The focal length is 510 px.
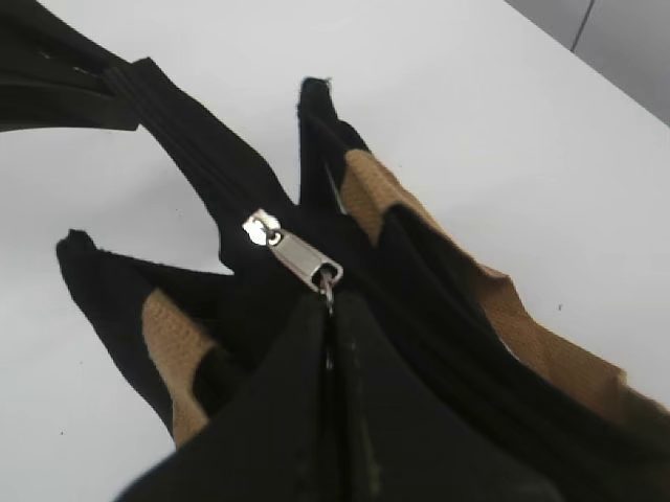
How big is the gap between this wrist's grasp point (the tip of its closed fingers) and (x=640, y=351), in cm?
24.1

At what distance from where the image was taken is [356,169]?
0.524ft

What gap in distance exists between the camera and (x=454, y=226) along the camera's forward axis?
343 millimetres

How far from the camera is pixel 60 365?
33.5 cm

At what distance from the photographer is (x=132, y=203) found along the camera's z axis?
1.281ft

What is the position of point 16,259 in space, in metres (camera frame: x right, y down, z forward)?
(-0.236, 0.020, 0.380)

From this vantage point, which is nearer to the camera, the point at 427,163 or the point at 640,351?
the point at 640,351

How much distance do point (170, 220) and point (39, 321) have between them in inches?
4.30

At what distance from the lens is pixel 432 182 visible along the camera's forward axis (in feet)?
1.188

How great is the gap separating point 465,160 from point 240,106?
0.617ft

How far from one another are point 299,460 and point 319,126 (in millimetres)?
128

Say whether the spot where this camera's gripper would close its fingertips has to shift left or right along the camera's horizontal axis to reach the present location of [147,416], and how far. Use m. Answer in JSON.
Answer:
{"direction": "left", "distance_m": 0.114}

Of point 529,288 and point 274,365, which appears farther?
point 529,288

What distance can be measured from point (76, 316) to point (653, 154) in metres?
0.404

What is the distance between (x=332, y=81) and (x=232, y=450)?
0.390 m

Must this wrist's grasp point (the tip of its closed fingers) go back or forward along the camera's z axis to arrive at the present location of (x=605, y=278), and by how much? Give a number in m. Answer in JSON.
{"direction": "forward", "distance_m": 0.189}

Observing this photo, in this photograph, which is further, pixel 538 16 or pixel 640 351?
pixel 538 16

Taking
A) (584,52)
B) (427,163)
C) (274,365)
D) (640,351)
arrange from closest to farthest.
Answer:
(274,365), (640,351), (427,163), (584,52)

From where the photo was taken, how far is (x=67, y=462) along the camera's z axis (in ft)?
1.000

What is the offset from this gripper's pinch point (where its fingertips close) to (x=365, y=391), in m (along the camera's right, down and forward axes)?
(0.006, -0.001, -0.041)

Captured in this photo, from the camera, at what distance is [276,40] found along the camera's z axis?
1.499 feet

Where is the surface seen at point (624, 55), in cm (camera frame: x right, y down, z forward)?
(24.6, -15.1, 44.4)

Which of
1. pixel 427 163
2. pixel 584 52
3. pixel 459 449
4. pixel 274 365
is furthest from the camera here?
pixel 584 52

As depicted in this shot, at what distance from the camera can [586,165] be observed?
35.2cm

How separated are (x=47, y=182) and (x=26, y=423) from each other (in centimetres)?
18.7

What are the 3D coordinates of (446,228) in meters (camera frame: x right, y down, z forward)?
(0.073, -0.002, 0.343)

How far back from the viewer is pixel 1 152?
0.436 m
